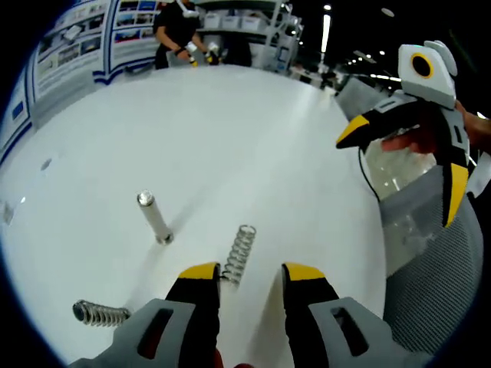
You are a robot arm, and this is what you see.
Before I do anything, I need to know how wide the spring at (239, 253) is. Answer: 1.7 cm
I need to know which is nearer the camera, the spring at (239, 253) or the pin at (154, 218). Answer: The pin
